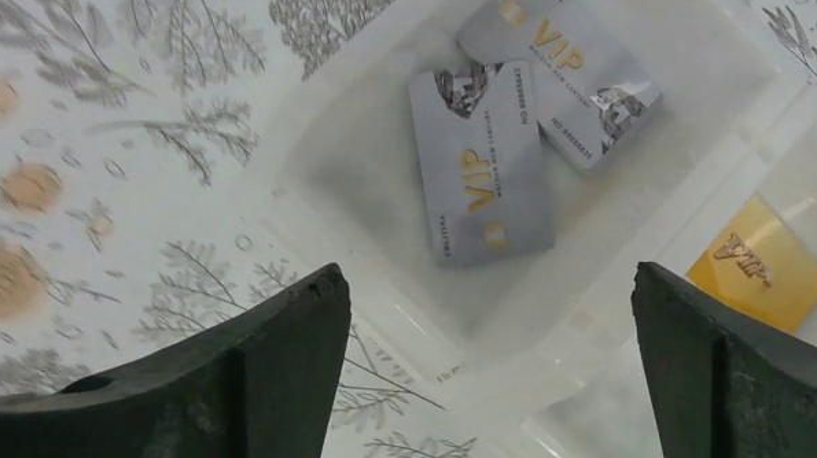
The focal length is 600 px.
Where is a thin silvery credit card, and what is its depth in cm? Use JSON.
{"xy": [477, 132], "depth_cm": 26.4}
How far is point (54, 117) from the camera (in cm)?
23.7
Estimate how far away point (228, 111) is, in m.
0.250
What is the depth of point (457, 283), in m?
0.265
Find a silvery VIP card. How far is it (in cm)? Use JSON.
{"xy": [597, 95], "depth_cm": 27.4}
